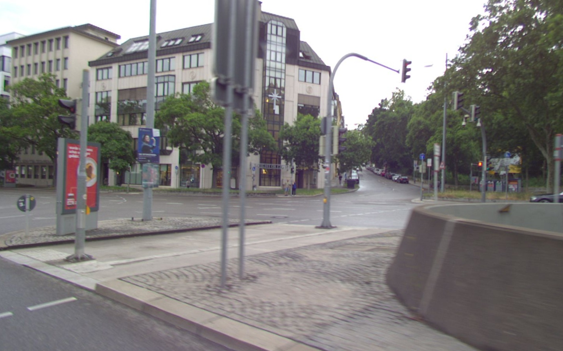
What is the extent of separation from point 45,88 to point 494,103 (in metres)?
56.0

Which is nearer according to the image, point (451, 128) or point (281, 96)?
point (451, 128)

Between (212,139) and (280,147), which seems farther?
(280,147)

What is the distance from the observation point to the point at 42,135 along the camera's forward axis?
55649 millimetres

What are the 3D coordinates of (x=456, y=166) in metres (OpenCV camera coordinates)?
(24.95, -1.28, 54.38)

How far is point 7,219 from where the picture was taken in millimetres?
15882

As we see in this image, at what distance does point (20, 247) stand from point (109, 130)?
1761 inches

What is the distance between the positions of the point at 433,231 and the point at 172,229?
24.5ft

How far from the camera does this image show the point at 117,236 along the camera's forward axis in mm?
10534

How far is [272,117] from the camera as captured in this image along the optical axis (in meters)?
56.5

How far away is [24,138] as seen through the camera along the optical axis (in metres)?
55.6

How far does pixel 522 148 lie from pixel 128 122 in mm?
50583

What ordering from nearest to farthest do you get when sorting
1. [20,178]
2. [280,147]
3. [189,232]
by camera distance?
[189,232]
[280,147]
[20,178]

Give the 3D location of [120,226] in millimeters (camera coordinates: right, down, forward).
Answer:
(-4830, 1495, 12124)

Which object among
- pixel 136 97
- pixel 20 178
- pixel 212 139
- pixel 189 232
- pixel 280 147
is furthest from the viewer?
pixel 20 178

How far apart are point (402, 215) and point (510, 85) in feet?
61.1

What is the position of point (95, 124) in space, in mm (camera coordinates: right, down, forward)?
(-24185, -6534, 52658)

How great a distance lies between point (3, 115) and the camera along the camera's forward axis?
198 feet

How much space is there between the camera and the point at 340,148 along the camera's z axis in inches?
499

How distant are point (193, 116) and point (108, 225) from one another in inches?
1042

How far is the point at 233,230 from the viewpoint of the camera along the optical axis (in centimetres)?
1207

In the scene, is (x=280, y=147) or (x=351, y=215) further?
(x=280, y=147)

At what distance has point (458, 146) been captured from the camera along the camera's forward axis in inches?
2151
